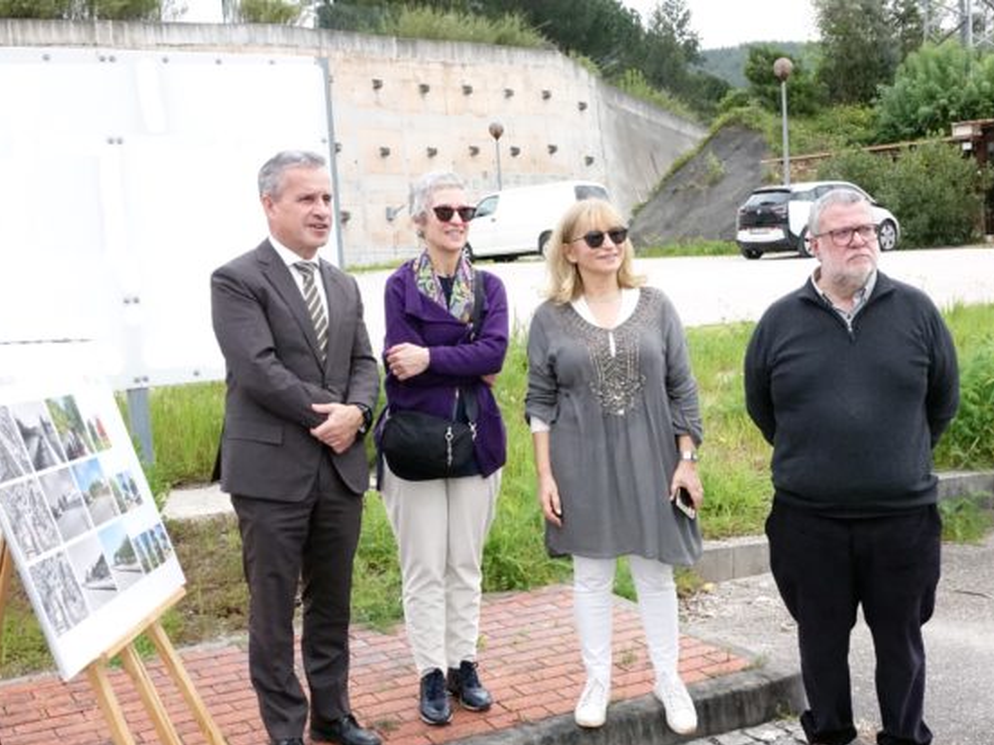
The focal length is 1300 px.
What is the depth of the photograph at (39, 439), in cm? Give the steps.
Endpoints: (27, 400), (52, 467)
True size: about 13.4 cm
Size in the image = sqrt((52 - 27)^2 + (467 - 400)^2) = 72 px
Depth = focal length * true size / size in the image = 1300 * 13.4 / 72 = 241.9 cm
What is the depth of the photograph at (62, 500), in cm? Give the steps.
Endpoints: (53, 470), (79, 535)
True size: about 13.3 cm
Size in the image = sqrt((79 - 53)^2 + (535 - 470)^2) = 70 px
Depth = focal length * true size / size in the image = 1300 * 13.3 / 70 = 247.0 cm
